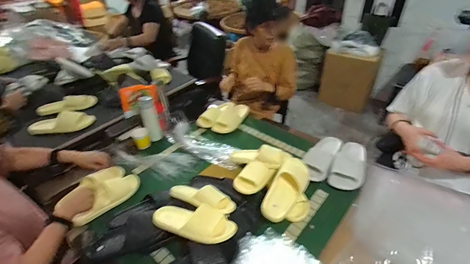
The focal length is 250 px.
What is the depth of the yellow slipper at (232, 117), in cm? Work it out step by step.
Opposite edges: (243, 104), (217, 133)
Physical size parallel to the image plane ≈ 19.9 cm
Size in pixels = √((243 − 217)² + (133 − 104)²) = 39 px
Distance from the camera = focal length × physical size ÷ size in pixels = 250 × 19.9 ÷ 39 = 127.6 cm
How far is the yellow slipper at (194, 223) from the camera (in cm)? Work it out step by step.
Opposite edges: (161, 207), (234, 235)
Physical size parallel to the image plane ≈ 23.0 cm
Size in pixels = √((234 − 161)² + (235 − 207)²) = 78 px
Distance from the camera = focal length × physical size ÷ size in pixels = 250 × 23.0 ÷ 78 = 73.7 cm
